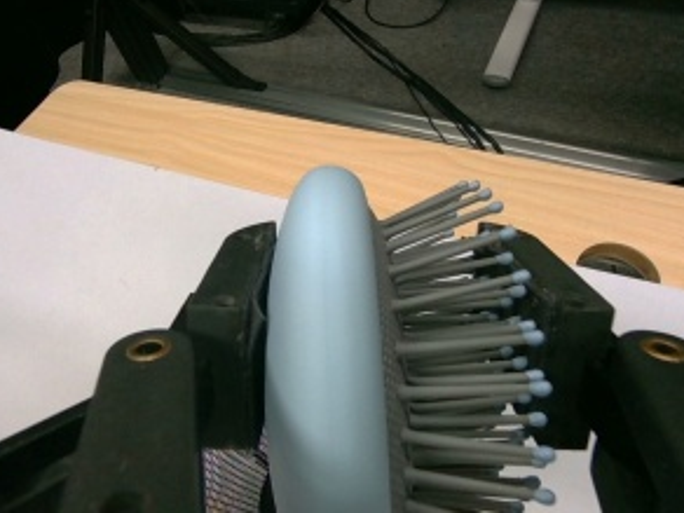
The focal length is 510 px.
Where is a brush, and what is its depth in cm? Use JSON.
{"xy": [401, 380], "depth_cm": 8.4}
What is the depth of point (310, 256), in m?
0.076
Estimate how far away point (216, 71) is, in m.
1.442
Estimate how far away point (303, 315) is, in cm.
7.2
